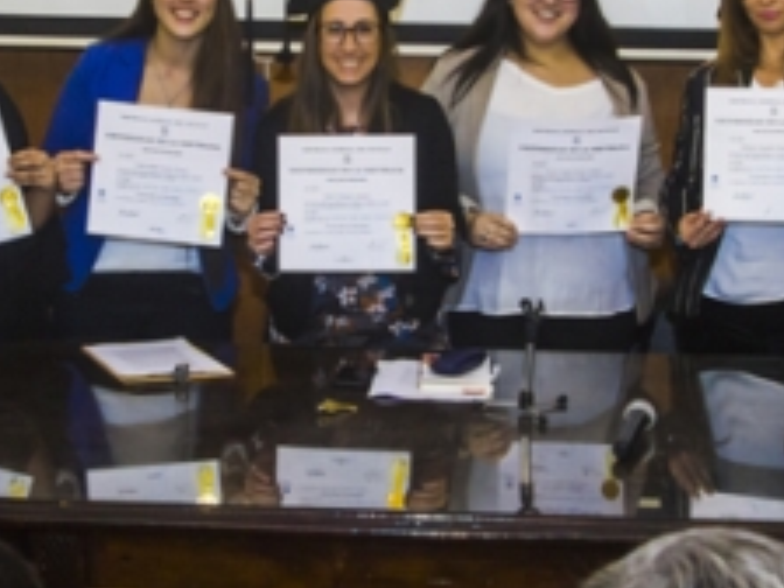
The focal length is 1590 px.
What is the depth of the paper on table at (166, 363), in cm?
332.6
